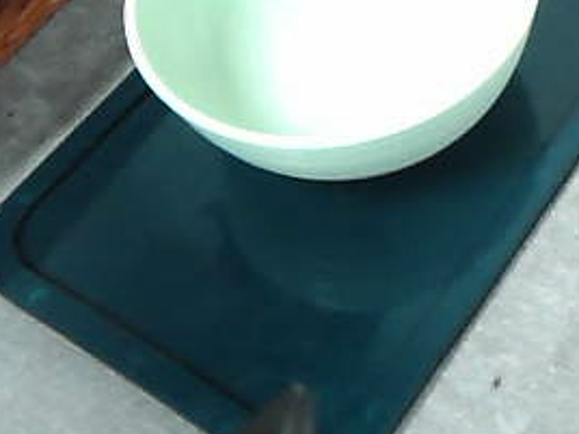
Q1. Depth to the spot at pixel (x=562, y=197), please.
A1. 32.5 centimeters

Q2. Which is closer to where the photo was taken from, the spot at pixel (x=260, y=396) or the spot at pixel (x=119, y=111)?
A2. the spot at pixel (x=260, y=396)

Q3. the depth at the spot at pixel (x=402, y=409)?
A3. 29.6 centimeters

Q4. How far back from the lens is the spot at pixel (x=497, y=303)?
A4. 31.2 centimeters

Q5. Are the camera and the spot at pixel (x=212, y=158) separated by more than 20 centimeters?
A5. yep

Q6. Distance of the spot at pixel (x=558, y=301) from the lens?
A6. 30.7 centimeters

